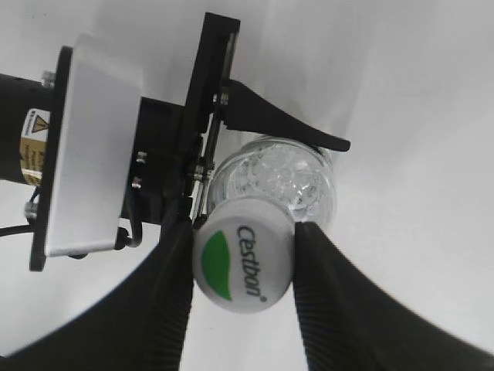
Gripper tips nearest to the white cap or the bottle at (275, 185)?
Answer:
the white cap
